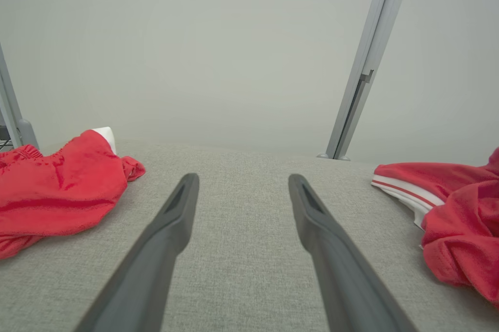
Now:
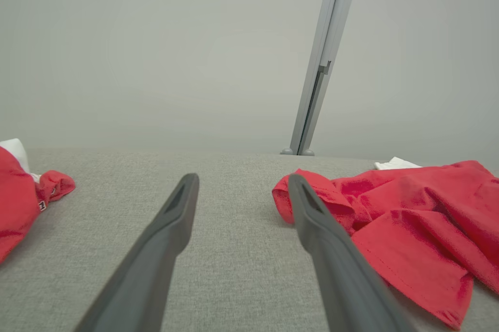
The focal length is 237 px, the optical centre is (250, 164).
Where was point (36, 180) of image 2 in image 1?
[121, 162]
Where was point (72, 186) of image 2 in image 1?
[143, 170]
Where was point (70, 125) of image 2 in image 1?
[126, 120]
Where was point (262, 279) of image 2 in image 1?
[308, 260]
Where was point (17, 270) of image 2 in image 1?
[108, 231]
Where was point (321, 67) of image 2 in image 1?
[363, 76]
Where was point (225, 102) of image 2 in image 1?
[266, 106]
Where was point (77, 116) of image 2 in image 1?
[133, 113]
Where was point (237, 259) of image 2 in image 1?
[286, 241]
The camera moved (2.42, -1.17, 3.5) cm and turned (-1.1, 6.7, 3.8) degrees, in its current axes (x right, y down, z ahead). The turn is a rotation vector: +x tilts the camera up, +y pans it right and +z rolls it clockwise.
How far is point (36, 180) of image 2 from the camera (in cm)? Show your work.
Same point in image 1: (121, 162)
Lens distortion: too large to triangulate
Depth by eye ≈ 24.9 cm
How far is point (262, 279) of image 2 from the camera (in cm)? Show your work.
Same point in image 1: (308, 260)
Lens distortion: small
Corrected for the turn = (308, 260) rotated by (1.1, -6.7, -3.8) degrees = (285, 250)
Parallax in y = 250 − 279 = -29 px
Pixels from centre = 250 − 164 = 86 px
Depth = (focal length × move down − pixels from centre × move ahead) / parallax = (237 × (-1.17) − 86 × 3.5) / (-29) = (-277.29 − 301) / (-29) = -578.29 / (-29) = 19.9 cm
